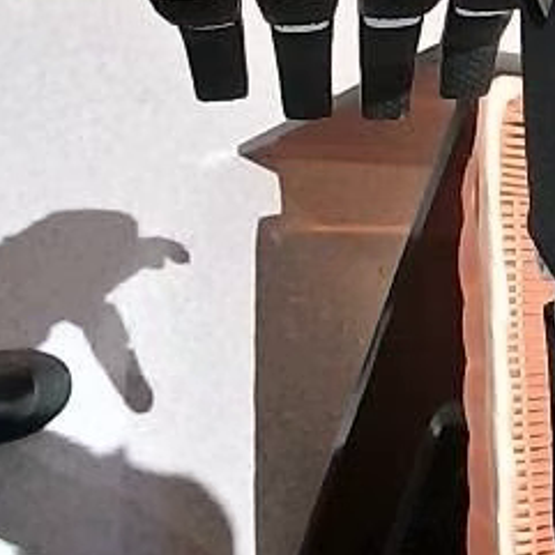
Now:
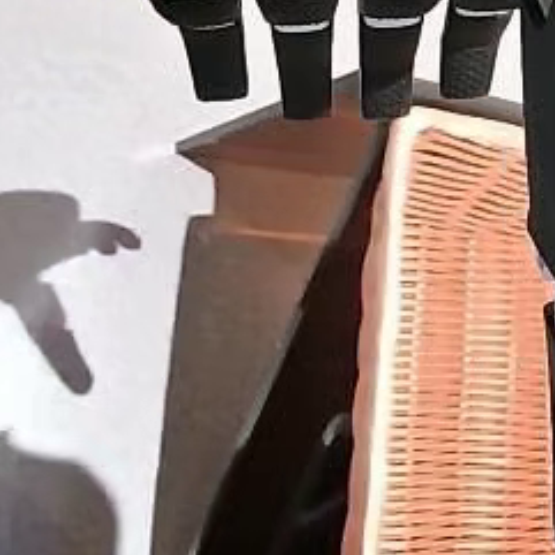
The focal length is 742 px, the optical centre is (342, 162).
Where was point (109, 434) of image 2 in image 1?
[202, 439]
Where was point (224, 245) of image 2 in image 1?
[297, 243]
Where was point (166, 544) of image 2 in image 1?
[272, 546]
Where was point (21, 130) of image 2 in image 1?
[90, 146]
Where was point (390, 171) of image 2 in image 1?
[482, 147]
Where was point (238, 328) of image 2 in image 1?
[320, 325]
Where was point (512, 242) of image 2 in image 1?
out of view
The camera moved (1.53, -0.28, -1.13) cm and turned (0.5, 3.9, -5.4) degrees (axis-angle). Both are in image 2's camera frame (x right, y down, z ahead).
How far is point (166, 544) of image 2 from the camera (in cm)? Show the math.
In image 1: (272, 546)
Lens distortion: small
With the camera's turn undone = (272, 546) rotated by (-0.5, -3.9, 5.4) degrees = (183, 547)
Disparity in x = 183 - 166 = 17 px
Pixels from centre = 183 - 342 = -159 px
Depth = (focal length × move right - pixels from centre × move ahead) / disparity = (742 × 1.53 - (-159) × (-1.13)) / 17 = (1135.26 - 179.67) / 17 = 955.59 / 17 = 56.2 cm
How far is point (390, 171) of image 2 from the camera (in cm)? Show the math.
In image 1: (482, 147)
Lens distortion: small
With the camera's turn undone = (482, 147) rotated by (-0.5, -3.9, 5.4) degrees = (431, 164)
Disparity in x = 431 - 390 = 41 px
Pixels from centre = 431 - 342 = 89 px
Depth = (focal length × move right - pixels from centre × move ahead) / disparity = (742 × 1.53 - 89 × (-1.13)) / 41 = (1135.26 - (-100.57)) / 41 = 1235.83 / 41 = 30.1 cm
